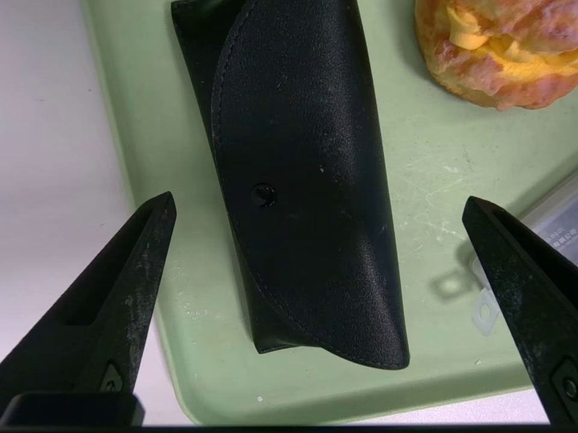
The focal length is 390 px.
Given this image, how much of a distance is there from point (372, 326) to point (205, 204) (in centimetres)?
9.3

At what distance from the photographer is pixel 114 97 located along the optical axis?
0.563ft

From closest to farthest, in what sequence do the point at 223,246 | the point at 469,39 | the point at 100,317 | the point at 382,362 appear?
the point at 100,317
the point at 469,39
the point at 382,362
the point at 223,246

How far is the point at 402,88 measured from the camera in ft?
0.590

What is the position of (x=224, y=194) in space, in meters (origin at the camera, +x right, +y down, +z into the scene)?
(-0.026, -0.009, 0.157)

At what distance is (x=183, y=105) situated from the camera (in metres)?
0.175

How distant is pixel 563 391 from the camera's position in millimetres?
77

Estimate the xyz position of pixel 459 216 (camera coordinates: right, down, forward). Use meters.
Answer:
(0.085, 0.000, 0.194)

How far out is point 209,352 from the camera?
20.0 centimetres

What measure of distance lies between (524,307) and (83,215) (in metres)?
0.180

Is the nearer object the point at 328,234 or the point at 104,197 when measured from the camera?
the point at 328,234

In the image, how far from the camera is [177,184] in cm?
18.1

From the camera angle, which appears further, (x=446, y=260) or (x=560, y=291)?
(x=446, y=260)

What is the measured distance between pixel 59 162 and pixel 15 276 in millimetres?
62

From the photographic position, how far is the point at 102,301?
8.0 cm

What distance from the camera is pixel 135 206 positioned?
18.3 centimetres

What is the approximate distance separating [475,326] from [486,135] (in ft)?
0.330

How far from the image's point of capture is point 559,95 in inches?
6.09

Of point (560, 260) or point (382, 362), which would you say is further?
point (382, 362)

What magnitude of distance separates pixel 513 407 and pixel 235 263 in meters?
0.181

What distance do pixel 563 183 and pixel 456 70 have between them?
0.089 m

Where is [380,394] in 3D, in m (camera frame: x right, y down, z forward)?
(0.050, 0.098, 0.211)

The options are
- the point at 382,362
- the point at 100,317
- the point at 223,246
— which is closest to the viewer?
the point at 100,317
